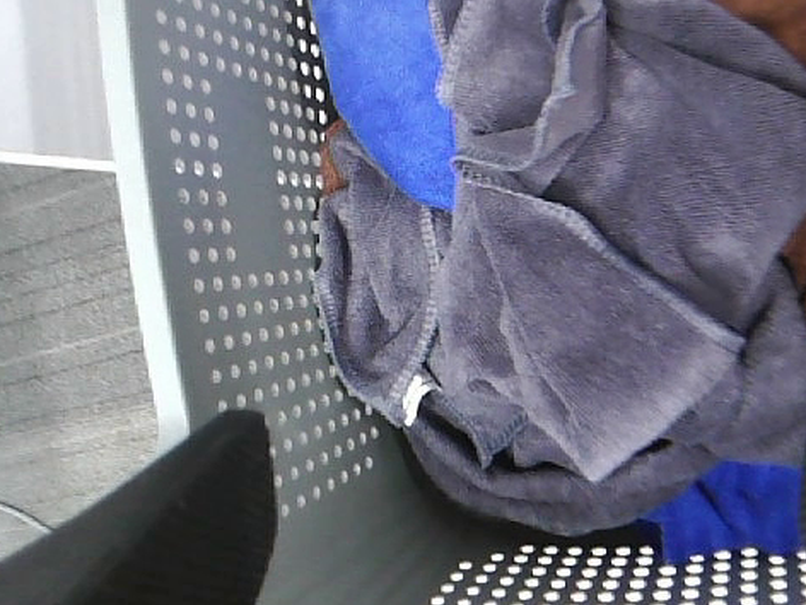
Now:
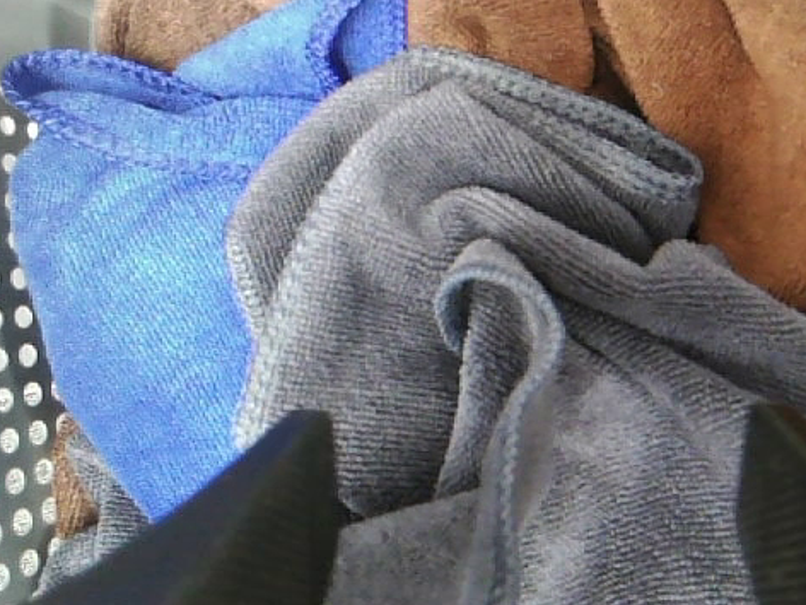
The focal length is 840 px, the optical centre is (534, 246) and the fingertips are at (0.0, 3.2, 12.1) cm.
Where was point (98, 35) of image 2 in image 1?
out of view
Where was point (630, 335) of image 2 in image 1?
[651, 42]
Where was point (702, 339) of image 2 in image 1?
[689, 39]
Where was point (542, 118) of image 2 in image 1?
out of view
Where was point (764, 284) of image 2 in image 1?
[732, 14]
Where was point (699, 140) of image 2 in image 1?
out of view
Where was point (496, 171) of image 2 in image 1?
out of view
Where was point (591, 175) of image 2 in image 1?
out of view
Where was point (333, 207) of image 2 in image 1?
out of view
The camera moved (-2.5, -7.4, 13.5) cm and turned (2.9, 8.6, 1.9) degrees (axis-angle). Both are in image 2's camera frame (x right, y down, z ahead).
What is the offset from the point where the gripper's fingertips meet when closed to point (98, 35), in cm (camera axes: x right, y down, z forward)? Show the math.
Same point in image 1: out of view, so can't triangulate
Depth ≈ 22.4 cm
Right of the camera = (x - centre x) · depth / focal length = (98 - 534) · 22.4 / 840 = -11.6 cm
Down from the camera = (y - centre y) · depth / focal length = (35 - 246) · 22.4 / 840 = -5.6 cm
Offset = (right, down, depth) - fingertips = (-11.6, -5.6, 22.4) - (0.0, 3.2, 12.1) = (-11.6, -8.8, 10.3) cm
Between the fingers? no
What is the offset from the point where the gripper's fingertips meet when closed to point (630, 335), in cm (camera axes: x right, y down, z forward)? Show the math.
Same point in image 1: (651, 42)
Lens distortion: small
With the camera's turn undone = (651, 42) rotated by (-2.9, -8.6, -1.9) degrees = (518, 87)
Shift in y = 87 - 335 = -248 px
Pixels from centre = 87 - 246 = -159 px
Depth = (focal length · move down - pixels from centre · move ahead) / shift = (840 · (-7.4) - (-159) · 13.5) / (-248) = (-6216 - (-2146.5)) / (-248) = -4069.5 / (-248) = 16.4 cm
Right of the camera = (x - centre x) · depth / focal length = (630 - 534) · 16.4 / 840 = 1.9 cm
Down from the camera = (y - centre y) · depth / focal length = (335 - 246) · 16.4 / 840 = 1.7 cm
Offset = (right, down, depth) - fingertips = (1.9, 1.7, 16.4) - (0.0, 3.2, 12.1) = (1.9, -1.5, 4.3) cm
Between the fingers? no
